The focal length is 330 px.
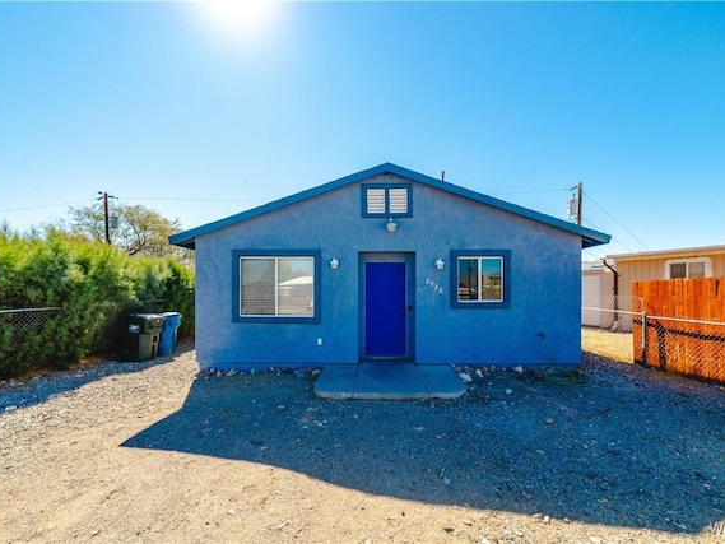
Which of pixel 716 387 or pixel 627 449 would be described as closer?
pixel 627 449

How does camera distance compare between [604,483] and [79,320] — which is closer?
[604,483]

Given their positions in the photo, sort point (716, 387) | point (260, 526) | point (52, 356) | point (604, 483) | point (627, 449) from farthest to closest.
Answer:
point (52, 356) > point (716, 387) > point (627, 449) > point (604, 483) > point (260, 526)

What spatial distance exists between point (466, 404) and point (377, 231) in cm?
360

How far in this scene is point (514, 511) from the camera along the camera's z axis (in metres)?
2.63

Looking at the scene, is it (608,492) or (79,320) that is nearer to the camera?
(608,492)

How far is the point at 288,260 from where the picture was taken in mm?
6822

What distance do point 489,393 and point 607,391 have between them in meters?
1.96

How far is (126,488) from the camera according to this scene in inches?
121

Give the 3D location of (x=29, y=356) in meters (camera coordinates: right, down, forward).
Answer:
(-6.36, 1.61, 6.54)

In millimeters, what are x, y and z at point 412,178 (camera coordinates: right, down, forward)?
(1020, -1895, 6650)

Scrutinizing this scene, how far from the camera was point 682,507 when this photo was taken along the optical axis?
260 centimetres

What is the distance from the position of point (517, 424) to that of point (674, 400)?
2833mm

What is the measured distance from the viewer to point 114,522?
260 centimetres

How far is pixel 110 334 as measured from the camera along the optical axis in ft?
27.5

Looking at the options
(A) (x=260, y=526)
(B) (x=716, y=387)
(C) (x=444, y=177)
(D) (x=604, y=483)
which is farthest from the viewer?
(C) (x=444, y=177)

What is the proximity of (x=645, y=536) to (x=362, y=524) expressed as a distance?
204 cm

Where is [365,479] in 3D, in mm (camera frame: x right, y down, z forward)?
(29, 1957, 3108)

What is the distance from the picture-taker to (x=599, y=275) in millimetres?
13453

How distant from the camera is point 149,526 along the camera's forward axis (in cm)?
254

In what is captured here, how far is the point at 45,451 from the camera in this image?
12.5 feet

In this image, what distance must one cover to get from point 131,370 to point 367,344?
5137 millimetres

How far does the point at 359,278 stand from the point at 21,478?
518 centimetres
